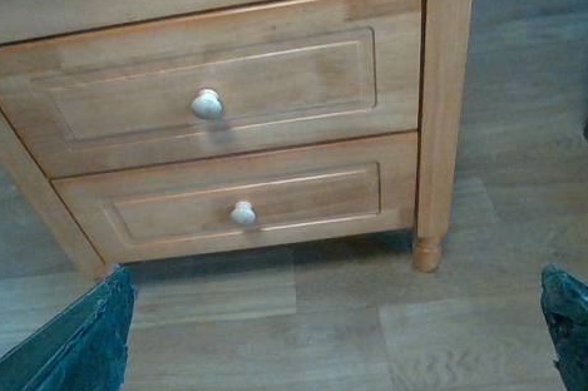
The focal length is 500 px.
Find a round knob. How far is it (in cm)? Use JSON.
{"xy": [206, 105], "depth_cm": 42.7}
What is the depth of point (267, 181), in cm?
51.8
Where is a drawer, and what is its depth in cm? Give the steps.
Pixel: (324, 68)
Opposite edges: (2, 111), (419, 55)
Apparent size = √((419 - 2)² + (111 - 55)²) = 421 px
True size ≈ 37.0 cm
Distance = focal length × true size / apparent size = 500 × 37.0 / 421 = 43.9 cm
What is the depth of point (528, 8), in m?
1.106
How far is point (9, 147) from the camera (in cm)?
47.3
